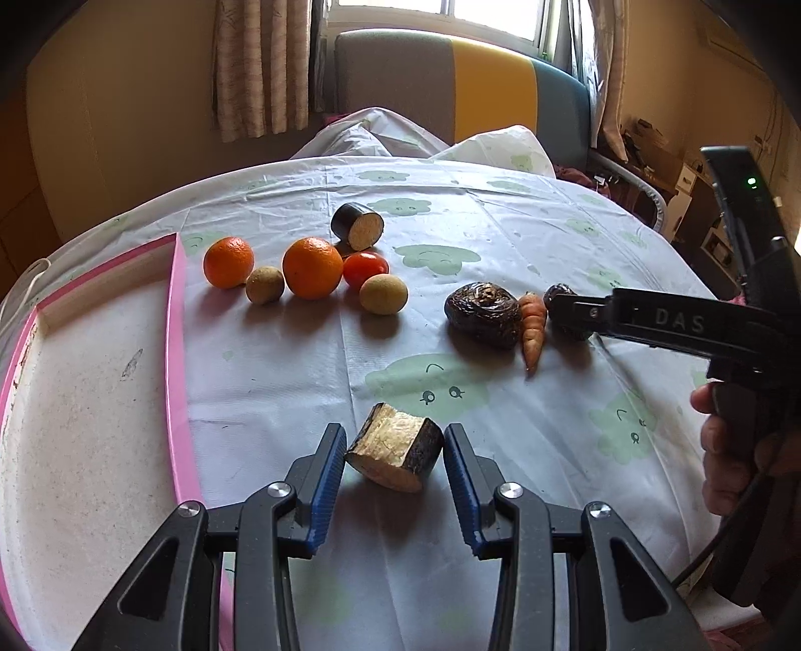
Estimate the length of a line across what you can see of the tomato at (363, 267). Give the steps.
Actual size ≈ 2.9 cm
Edge pixels: (345, 280), (381, 256)
Apparent size = √((381 − 345)² + (280 − 256)²) = 43 px
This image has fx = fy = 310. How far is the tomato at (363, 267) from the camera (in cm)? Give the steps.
Depth = focal length × actual size ÷ apparent size = 310 × 2.9 ÷ 43 = 20.9 cm
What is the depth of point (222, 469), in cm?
11.9
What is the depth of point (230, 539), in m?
0.061
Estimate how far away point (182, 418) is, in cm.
11.9
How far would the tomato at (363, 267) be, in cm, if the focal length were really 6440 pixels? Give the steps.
Depth = focal length × actual size ÷ apparent size = 6440 × 2.9 ÷ 43 = 434.3 cm
